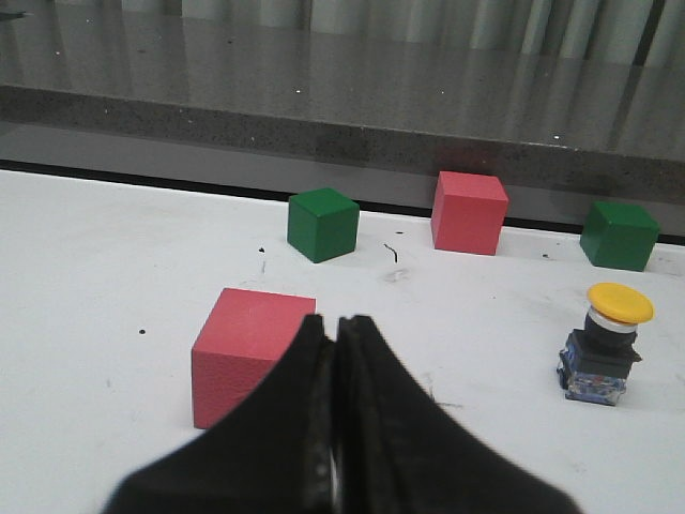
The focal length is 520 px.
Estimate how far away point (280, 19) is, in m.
1.127
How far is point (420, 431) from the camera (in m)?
0.074
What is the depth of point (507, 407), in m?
0.343
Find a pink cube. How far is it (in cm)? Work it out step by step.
Position in the image: (247, 353)
Edge pixels: (191, 405), (274, 293)
Size in the image = sqrt((274 - 191)^2 + (405 - 293)^2) = 139 px
Physical size ≈ 7.9 cm
Distance from the camera = focal length * physical size / size in the image = 520 * 7.9 / 139 = 29.6 cm
